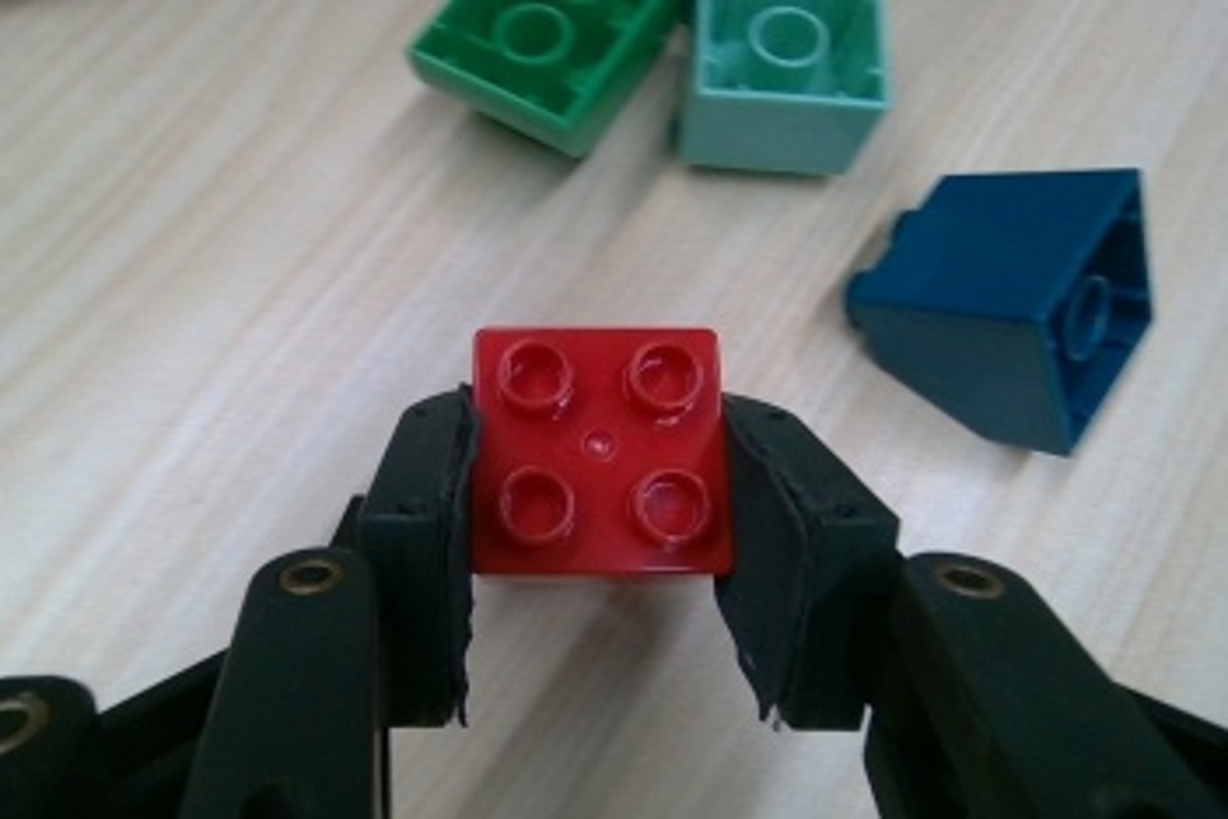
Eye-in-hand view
Prompt: Calculate the distance from the red four-stud brick near 600,453 to the dark blue brick near 1019,302. Give it in cm. Tell me briefly.
Response: That's roughly 6.6cm.

Prompt: open gripper how much for the dark blue brick near 1019,302? Give it in cm. Tell me briefly.
Response: Somewhere near 4.3cm.

Prompt: Let me check the distance from the mint brick near 785,71 to the green brick near 540,61. Give it in cm. Tell me briefly.
Response: ~4.2cm

Prompt: Now determine: the mint brick near 785,71 or the dark blue brick near 1019,302, which is farther from the camera? Tell me briefly.
Response: The mint brick is the more distant one.

Prompt: Estimate the camera's range to the red four-stud brick near 600,453. Give it in cm. Tell me briefly.
Response: About 9.0cm from the camera.

